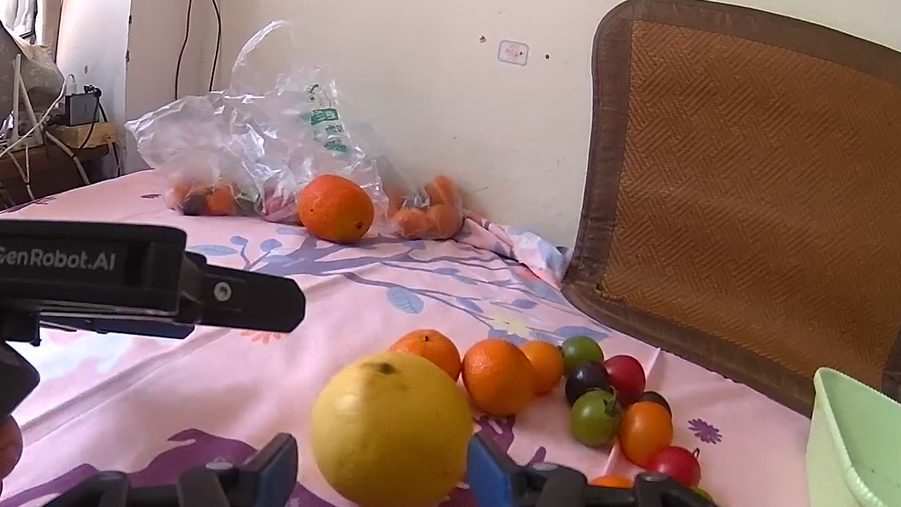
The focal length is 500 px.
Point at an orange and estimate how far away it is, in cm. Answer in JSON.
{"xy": [497, 371], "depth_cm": 24.1}
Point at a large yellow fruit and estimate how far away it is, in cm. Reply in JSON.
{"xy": [382, 405], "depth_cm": 15.1}
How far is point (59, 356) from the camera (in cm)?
25.3
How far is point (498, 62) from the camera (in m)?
0.48
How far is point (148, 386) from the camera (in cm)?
24.2
